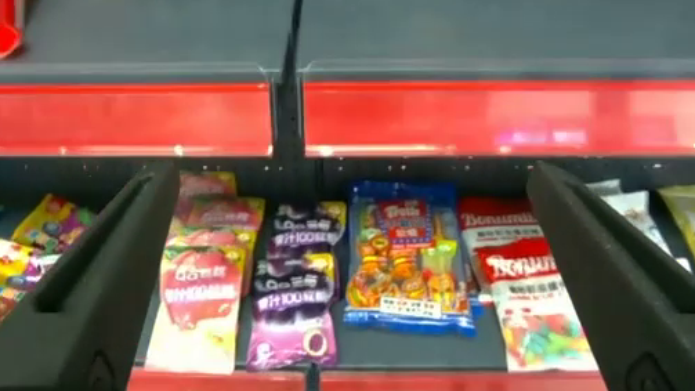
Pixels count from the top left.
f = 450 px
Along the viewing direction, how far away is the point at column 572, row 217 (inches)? roughly 4.2 in
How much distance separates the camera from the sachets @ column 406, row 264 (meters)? roughly 0.601 m
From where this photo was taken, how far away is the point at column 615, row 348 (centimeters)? roughly 9.2 cm
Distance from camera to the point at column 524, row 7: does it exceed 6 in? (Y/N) Y
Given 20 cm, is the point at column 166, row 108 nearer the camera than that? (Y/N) N
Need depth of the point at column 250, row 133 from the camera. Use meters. roughly 0.252 m
